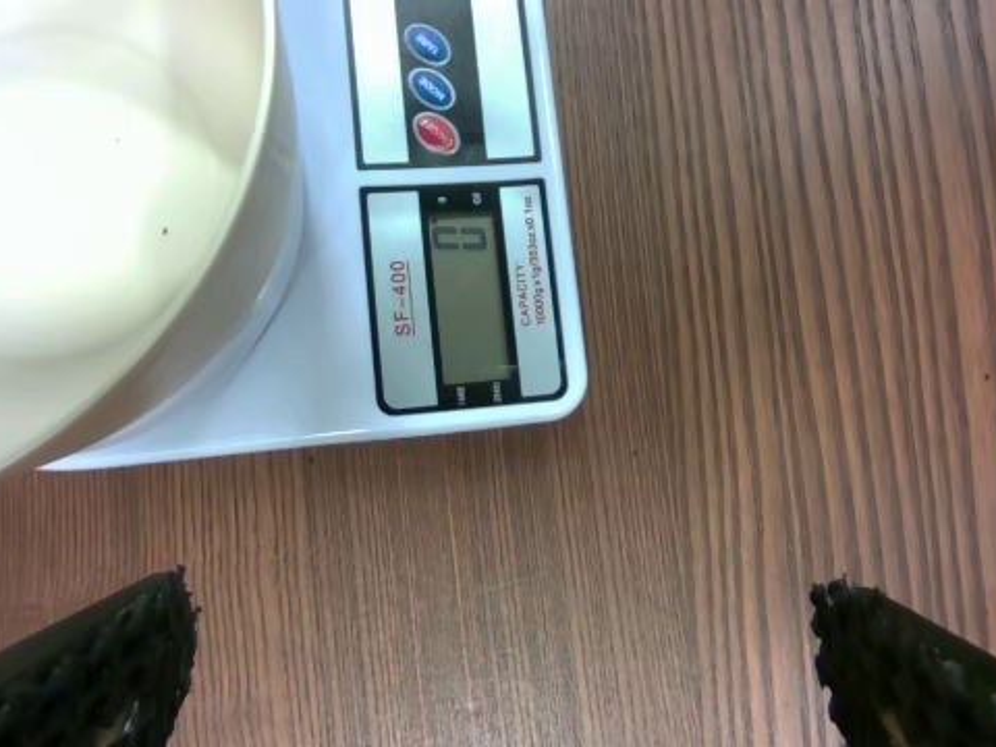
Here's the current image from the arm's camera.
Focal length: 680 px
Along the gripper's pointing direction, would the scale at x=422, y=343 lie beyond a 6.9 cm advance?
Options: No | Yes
Yes
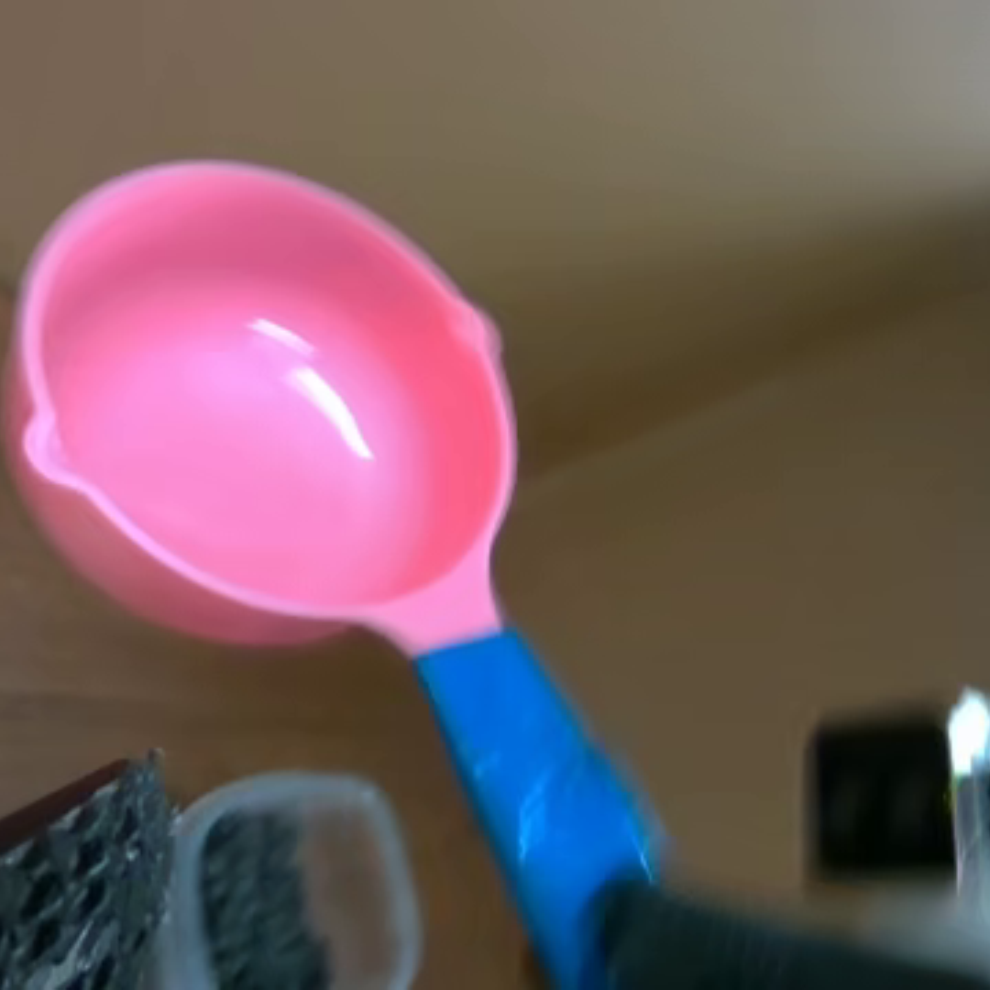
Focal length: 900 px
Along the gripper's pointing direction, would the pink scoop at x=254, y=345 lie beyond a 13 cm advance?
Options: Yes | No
No
